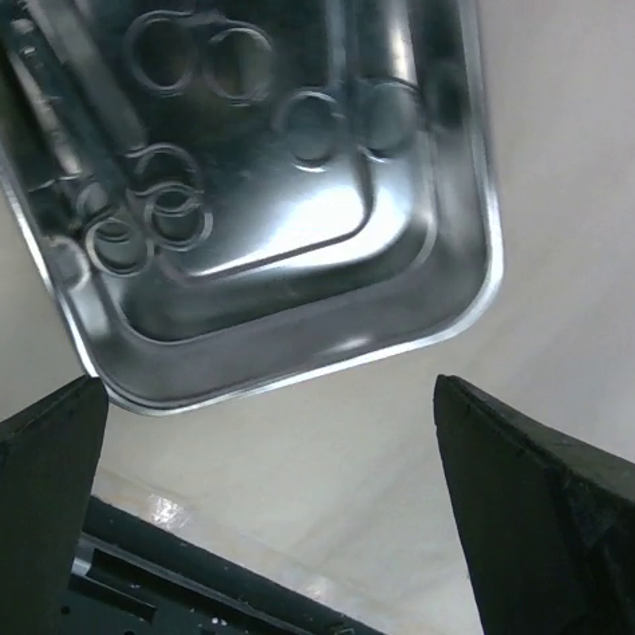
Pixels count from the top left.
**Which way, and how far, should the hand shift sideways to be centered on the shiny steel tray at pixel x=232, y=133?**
About 1.4 centimetres left.

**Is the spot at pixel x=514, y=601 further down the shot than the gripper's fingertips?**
Yes.

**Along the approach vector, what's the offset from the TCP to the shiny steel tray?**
11.5 centimetres more.

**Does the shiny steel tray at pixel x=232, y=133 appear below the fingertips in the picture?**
No.

